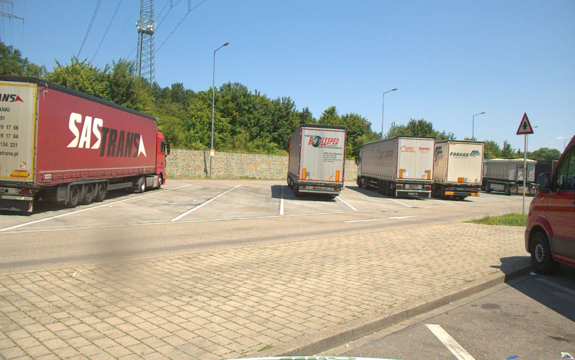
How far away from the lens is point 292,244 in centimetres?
951

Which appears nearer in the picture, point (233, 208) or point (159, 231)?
point (159, 231)

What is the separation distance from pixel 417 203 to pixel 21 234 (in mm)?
21493

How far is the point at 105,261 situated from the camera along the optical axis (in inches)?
316

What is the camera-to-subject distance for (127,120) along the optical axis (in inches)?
898

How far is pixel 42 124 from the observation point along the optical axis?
14.9 meters

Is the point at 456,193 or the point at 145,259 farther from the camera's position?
the point at 456,193

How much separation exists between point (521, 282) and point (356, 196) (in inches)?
952

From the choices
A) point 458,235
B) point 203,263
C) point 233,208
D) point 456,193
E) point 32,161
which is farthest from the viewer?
point 456,193

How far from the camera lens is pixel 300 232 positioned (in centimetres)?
1285

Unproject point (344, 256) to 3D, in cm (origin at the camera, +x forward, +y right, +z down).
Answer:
(840, 91, 132)

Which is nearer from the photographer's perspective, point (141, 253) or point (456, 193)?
point (141, 253)

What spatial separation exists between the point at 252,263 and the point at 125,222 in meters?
8.34

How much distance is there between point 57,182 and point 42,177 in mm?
1054

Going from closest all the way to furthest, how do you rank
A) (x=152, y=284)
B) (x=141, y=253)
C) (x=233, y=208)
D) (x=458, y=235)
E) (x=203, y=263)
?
(x=152, y=284), (x=203, y=263), (x=141, y=253), (x=458, y=235), (x=233, y=208)

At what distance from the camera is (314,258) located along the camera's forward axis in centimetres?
816

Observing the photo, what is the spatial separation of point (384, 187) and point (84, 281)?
3111 centimetres

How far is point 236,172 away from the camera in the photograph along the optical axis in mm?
50987

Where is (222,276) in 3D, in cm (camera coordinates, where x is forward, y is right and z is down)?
(661, -95, 129)

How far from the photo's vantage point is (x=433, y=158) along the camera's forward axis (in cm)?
3220

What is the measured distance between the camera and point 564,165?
7.69 m

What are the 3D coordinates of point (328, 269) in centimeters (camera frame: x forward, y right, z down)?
(732, 55, 133)

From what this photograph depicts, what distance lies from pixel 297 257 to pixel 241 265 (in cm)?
122
